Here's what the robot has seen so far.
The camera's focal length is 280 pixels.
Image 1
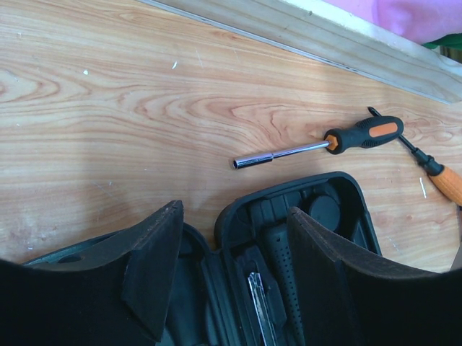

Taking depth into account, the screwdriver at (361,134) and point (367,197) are 7.2 cm apart.
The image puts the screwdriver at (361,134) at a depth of 27.0 cm.
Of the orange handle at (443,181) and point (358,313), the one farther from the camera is the orange handle at (443,181).
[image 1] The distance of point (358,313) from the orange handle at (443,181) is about 35.8 cm.
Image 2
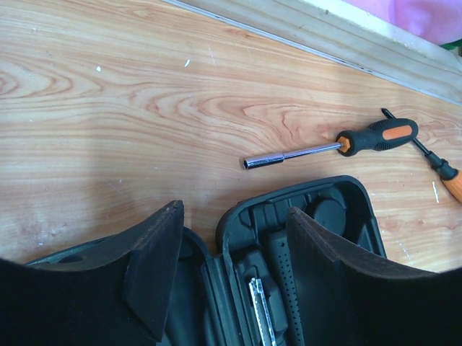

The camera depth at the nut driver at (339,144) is 26.2 cm.
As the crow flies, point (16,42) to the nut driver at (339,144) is 25.5 cm.
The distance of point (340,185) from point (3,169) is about 24.1 cm.
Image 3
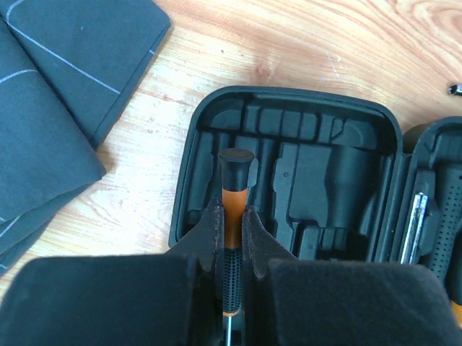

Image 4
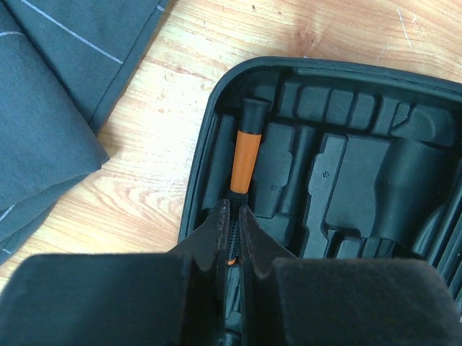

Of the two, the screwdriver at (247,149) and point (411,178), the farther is point (411,178).
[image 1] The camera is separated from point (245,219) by 22.5 cm.
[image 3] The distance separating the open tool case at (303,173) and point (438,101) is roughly 12.7 cm.
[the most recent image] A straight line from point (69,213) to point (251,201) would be 12.3 cm long.
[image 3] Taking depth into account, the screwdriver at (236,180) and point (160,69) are 11.6 cm apart.
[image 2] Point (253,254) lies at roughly 20.3 cm from the camera.
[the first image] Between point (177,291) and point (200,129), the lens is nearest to point (177,291).
